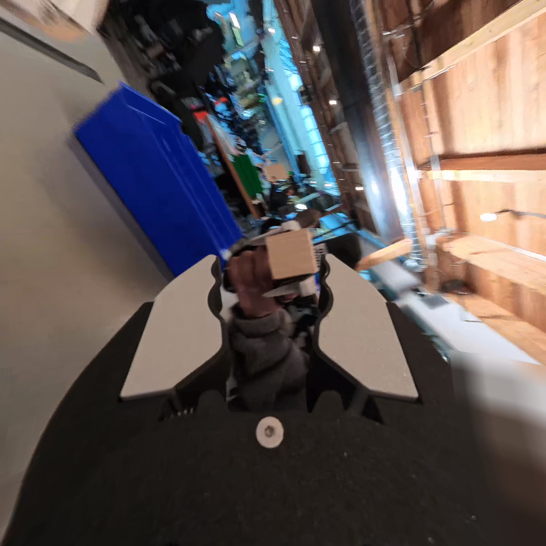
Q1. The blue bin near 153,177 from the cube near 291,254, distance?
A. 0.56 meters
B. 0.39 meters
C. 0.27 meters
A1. C

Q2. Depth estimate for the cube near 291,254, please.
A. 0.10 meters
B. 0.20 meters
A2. B

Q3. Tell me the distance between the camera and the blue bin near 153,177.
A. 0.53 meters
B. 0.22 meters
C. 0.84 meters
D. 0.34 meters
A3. D

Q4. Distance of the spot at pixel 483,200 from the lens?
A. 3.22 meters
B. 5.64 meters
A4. A

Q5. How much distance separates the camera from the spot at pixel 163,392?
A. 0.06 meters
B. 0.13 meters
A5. A

